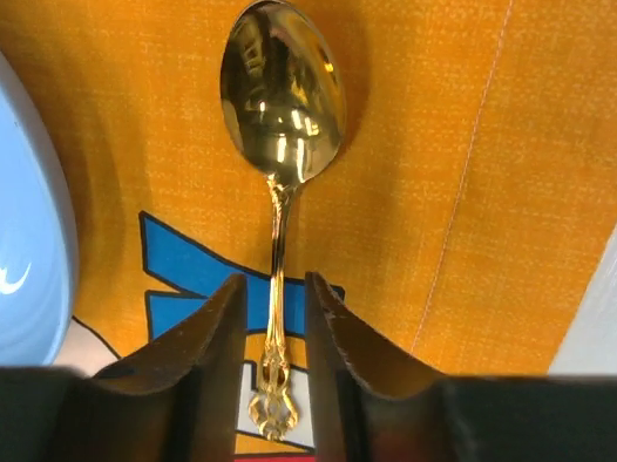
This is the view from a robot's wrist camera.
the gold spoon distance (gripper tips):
6 cm.
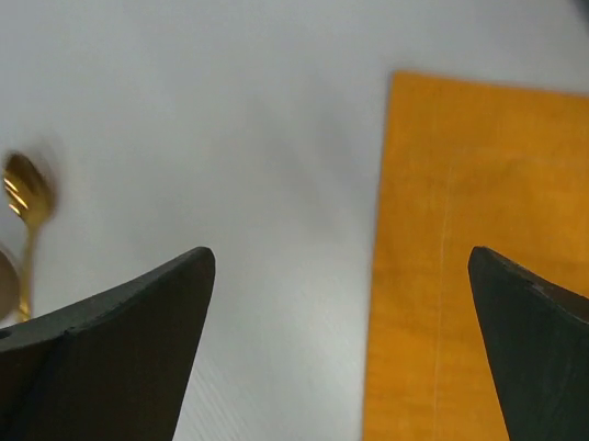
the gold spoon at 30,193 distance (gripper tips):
25 cm.
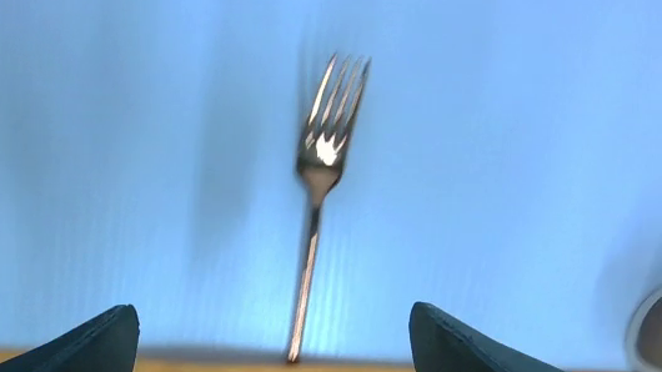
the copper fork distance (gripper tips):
10 cm.
